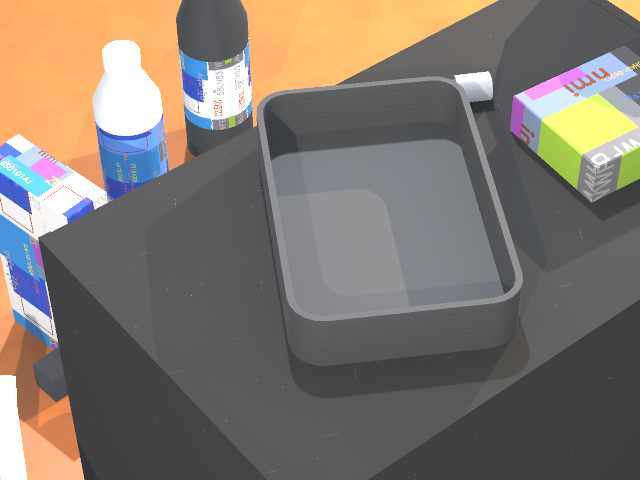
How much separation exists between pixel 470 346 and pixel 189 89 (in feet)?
1.80

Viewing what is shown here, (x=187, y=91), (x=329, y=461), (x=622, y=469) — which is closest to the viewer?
(x=329, y=461)

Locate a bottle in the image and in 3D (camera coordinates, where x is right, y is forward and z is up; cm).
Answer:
[128,121], at (-15.4, 127.9, 9.5)

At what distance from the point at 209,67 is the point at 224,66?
1.3 centimetres

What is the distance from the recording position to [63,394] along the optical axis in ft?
4.00

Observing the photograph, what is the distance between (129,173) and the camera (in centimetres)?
131.9

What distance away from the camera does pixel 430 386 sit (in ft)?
2.83

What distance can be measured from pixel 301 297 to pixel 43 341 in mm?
413

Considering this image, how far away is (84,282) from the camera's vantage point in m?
0.92

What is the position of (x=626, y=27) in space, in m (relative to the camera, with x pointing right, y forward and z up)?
(0.209, 1.083, 0.145)

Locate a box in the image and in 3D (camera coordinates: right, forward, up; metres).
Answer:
(586, 123), at (0.163, 0.969, 0.071)

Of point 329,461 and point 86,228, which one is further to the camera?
point 86,228

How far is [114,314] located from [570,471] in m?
0.30

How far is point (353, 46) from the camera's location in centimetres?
152.2

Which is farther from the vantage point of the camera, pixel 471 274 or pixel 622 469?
pixel 622 469

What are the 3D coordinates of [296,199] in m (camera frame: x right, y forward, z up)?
(-0.014, 0.962, 0.025)

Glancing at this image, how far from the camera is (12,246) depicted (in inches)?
47.16

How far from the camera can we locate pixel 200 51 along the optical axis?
131.8cm

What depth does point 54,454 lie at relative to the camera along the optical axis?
1.18 metres
